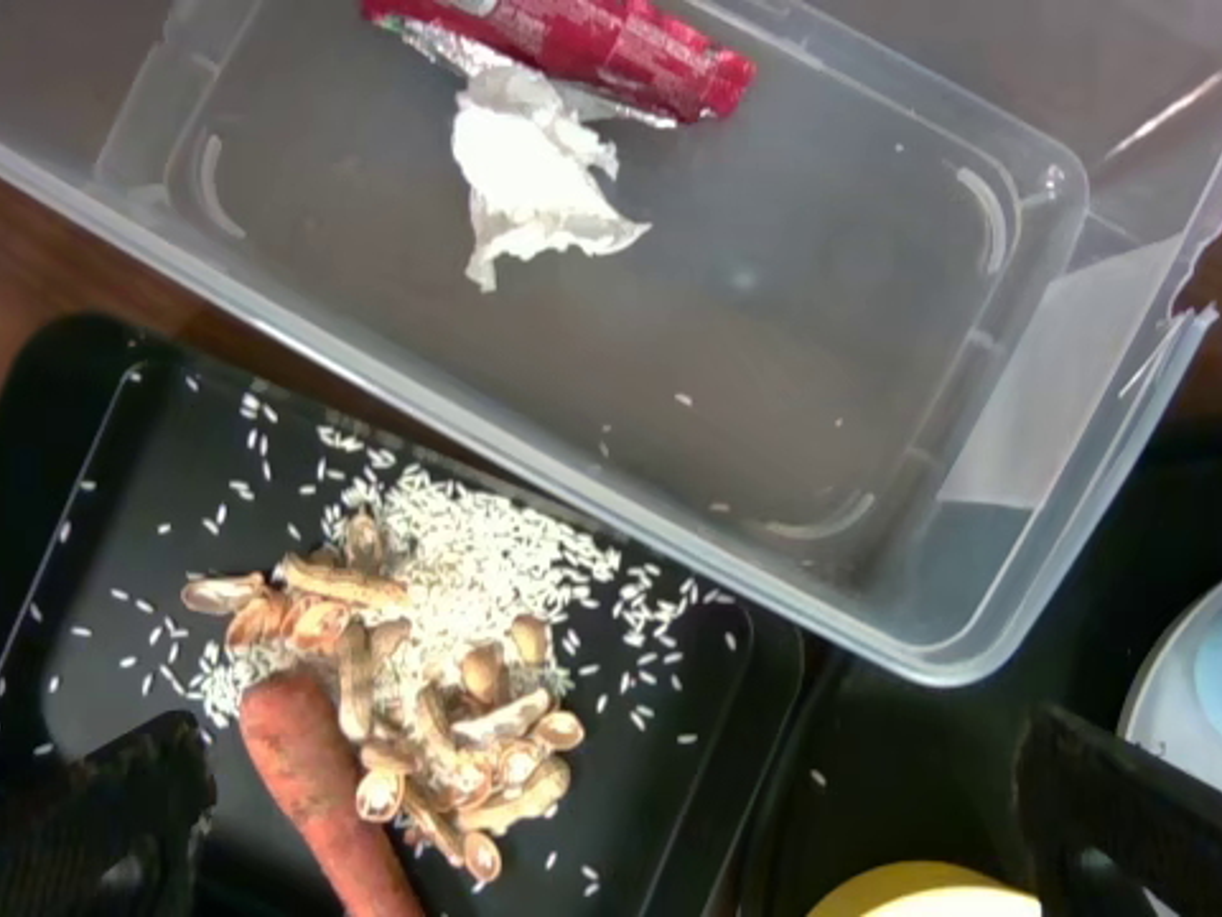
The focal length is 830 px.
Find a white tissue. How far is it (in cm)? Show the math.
Pixel: (528, 179)
Endpoints: (500, 63), (557, 251)
Span in pixels = sqrt((557 - 500)**2 + (251 - 63)**2) = 196 px
True span ~ 6.3 cm
Depth = focal length * true span / span in pixels = 830 * 6.3 / 196 = 26.7 cm
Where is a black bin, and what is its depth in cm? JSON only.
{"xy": [59, 587], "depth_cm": 30.1}
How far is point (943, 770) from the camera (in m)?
0.290
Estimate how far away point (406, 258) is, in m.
0.301
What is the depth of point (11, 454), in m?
0.275
